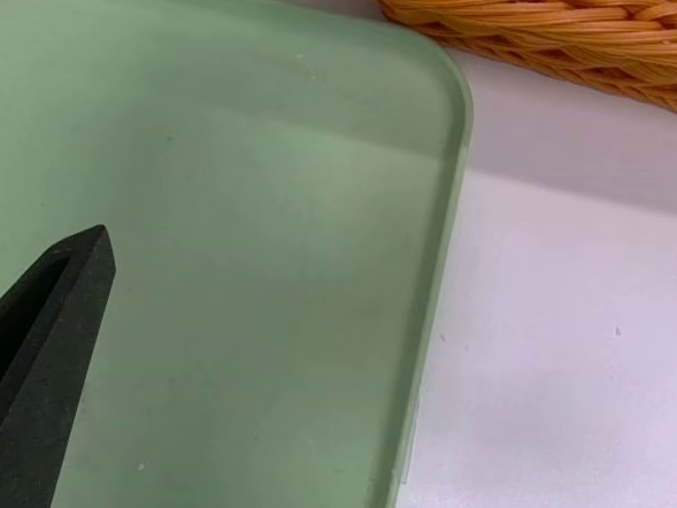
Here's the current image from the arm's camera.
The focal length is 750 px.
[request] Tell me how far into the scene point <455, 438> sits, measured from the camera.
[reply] 25.1 cm.
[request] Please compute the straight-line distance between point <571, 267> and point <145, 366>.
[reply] 15.4 cm.
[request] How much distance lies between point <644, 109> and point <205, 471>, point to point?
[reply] 20.9 cm.
